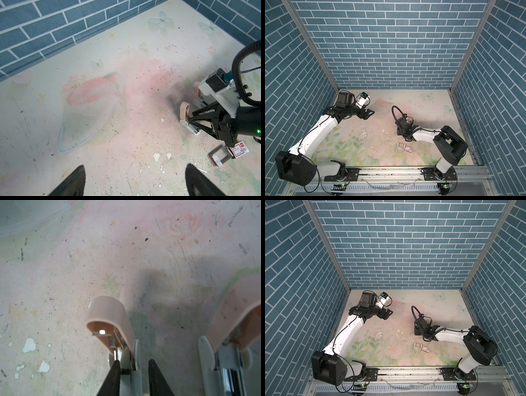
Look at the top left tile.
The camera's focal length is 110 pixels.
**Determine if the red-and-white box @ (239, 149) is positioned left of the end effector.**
no

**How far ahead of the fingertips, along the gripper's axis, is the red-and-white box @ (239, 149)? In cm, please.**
about 17.3 cm

